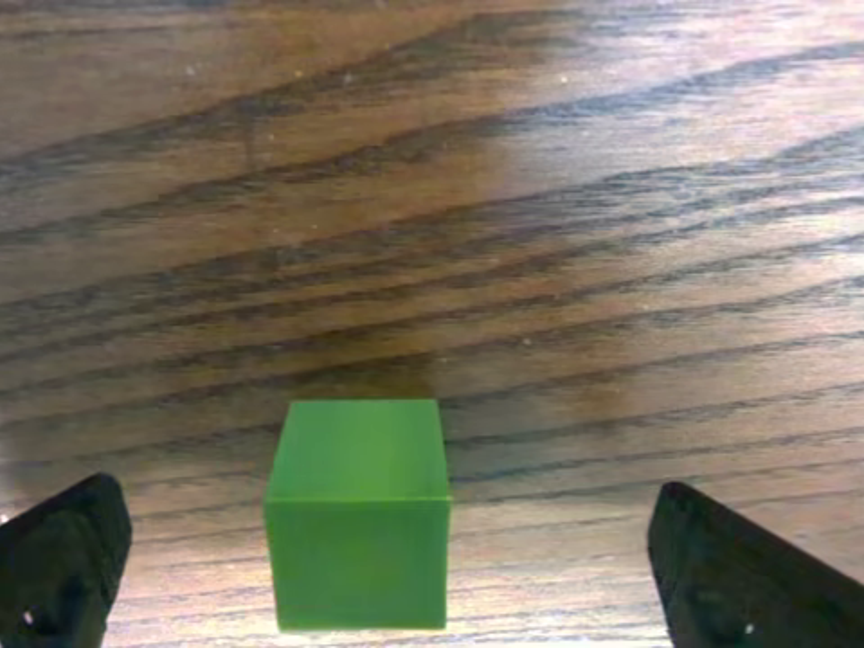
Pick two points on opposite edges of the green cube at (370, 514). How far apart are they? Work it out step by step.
Physical size ~ 2.5 cm
Edges: (265, 516), (449, 513)
Size in the image = sqrt((449 - 265)**2 + (516 - 513)**2) = 184 px
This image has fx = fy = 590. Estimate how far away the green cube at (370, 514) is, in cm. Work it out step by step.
Depth = focal length * physical size / size in the image = 590 * 2.5 / 184 = 8.0 cm
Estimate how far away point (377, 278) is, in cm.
9.4
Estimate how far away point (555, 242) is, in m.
0.092
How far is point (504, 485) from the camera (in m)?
0.111
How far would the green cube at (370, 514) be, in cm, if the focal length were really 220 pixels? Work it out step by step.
Depth = focal length * physical size / size in the image = 220 * 2.5 / 184 = 3.0 cm
